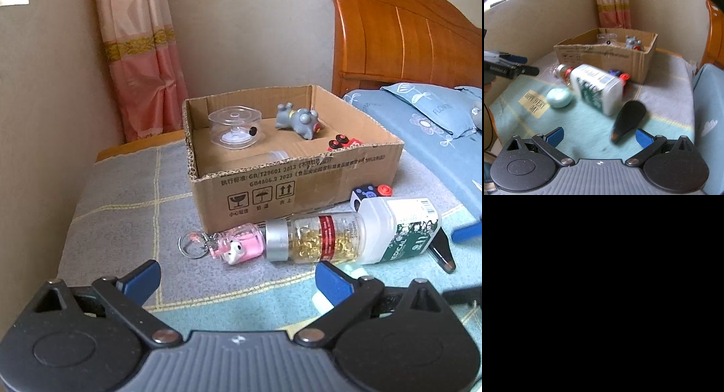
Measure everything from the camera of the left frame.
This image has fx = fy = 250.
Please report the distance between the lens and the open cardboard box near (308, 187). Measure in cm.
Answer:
24.7 cm.
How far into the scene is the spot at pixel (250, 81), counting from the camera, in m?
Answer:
1.049 m.
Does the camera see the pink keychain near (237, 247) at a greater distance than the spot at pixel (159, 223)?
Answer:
No.
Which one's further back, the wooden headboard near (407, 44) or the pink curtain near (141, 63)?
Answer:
The wooden headboard.
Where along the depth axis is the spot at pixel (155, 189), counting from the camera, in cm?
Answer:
32.8 cm.
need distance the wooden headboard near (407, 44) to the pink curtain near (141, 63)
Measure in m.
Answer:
1.190 m.
